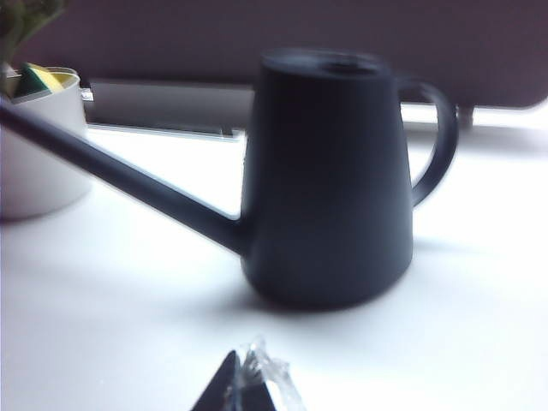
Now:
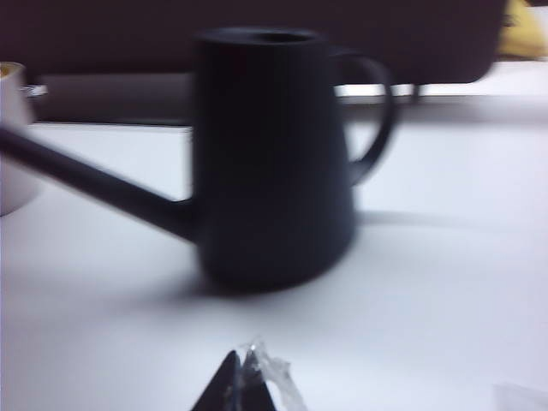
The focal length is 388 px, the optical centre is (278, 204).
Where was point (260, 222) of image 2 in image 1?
[316, 241]
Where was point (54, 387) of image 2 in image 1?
[98, 395]
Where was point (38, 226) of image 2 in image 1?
[86, 226]
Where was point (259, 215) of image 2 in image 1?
[315, 234]
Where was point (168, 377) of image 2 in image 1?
hidden
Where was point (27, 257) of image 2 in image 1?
[75, 257]
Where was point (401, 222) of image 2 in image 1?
[457, 250]
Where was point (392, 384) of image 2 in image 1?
out of view
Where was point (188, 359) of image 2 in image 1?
hidden
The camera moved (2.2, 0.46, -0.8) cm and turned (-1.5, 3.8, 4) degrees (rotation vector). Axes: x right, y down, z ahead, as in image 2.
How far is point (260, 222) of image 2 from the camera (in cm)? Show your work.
In image 1: (316, 241)
Lens distortion: small
Corrected for the turn = (316, 241) rotated by (1.5, -3.8, -4) degrees = (292, 229)
Shift in x = 292 - 260 = 32 px
Pixels from centre = 292 - 278 = 14 px
Depth = (focal length × move right - pixels from centre × move ahead) / shift = (388 × 2.2 - 14 × (-0.8)) / 32 = (853.6 - (-11.2)) / 32 = 864.8 / 32 = 27.0 cm
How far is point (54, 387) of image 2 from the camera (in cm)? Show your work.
In image 1: (98, 395)
Lens distortion: small
Corrected for the turn = (98, 395) rotated by (1.5, -3.8, -4) degrees = (82, 402)
Shift in x = 82 - 54 = 28 px
Pixels from centre = 82 - 278 = -196 px
Depth = (focal length × move right - pixels from centre × move ahead) / shift = (388 × 2.2 - (-196) × (-0.8)) / 28 = (853.6 - 156.8) / 28 = 696.8 / 28 = 24.9 cm
